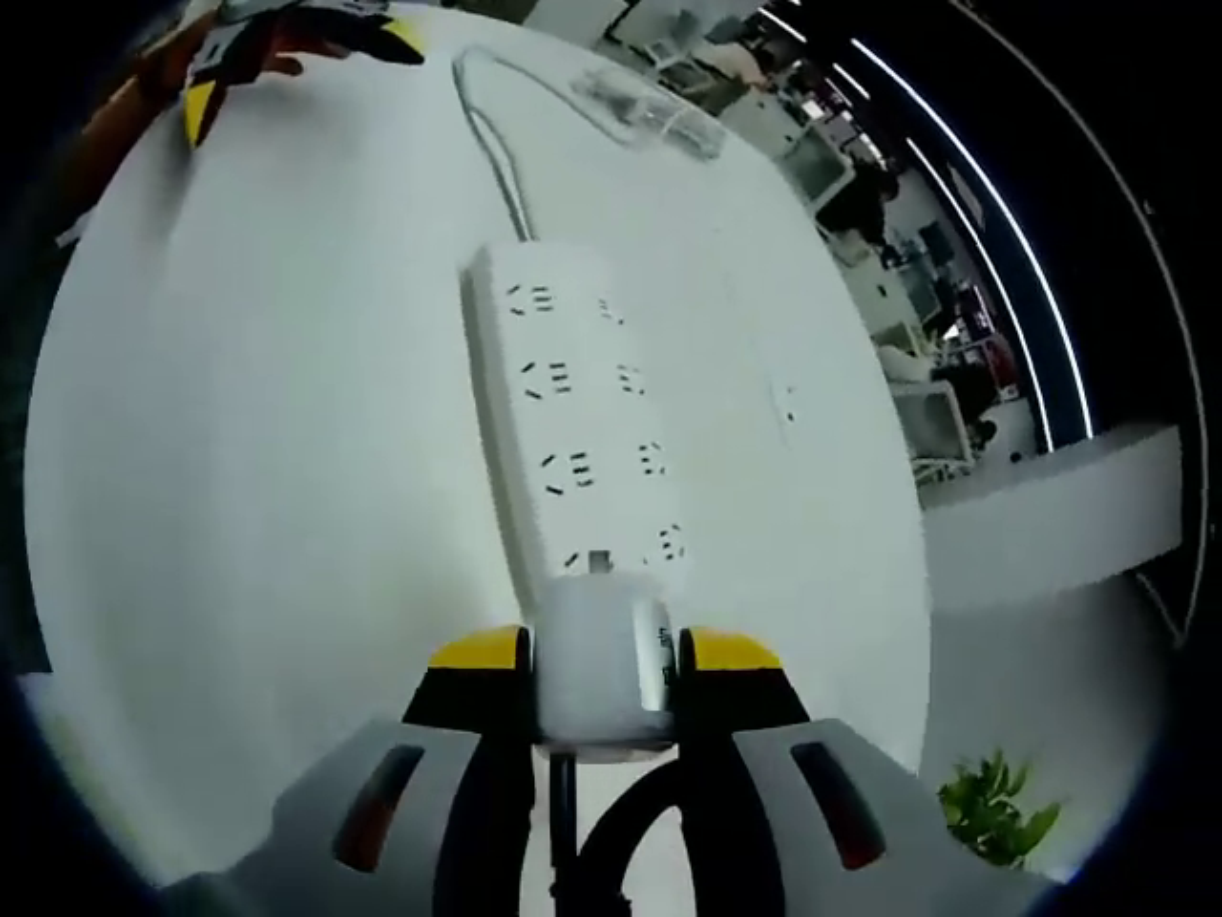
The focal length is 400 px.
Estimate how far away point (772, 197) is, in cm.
62.9
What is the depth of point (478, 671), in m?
0.084
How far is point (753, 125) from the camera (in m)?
1.831
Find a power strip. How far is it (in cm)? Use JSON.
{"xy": [583, 469], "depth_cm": 18.5}
